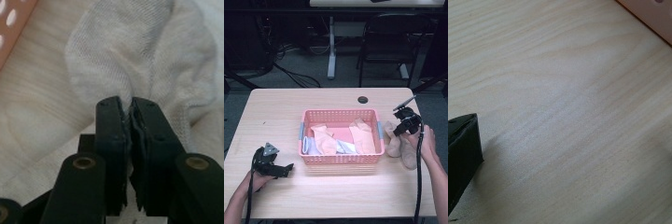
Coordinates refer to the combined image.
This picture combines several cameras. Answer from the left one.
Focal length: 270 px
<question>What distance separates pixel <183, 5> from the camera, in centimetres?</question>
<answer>14 centimetres</answer>
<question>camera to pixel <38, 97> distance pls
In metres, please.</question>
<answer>0.16 metres</answer>
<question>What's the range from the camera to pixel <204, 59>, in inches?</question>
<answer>6 inches</answer>
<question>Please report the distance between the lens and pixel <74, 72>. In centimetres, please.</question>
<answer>14 centimetres</answer>
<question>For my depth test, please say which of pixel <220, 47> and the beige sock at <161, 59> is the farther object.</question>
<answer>pixel <220, 47></answer>
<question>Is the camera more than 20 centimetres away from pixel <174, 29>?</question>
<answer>no</answer>
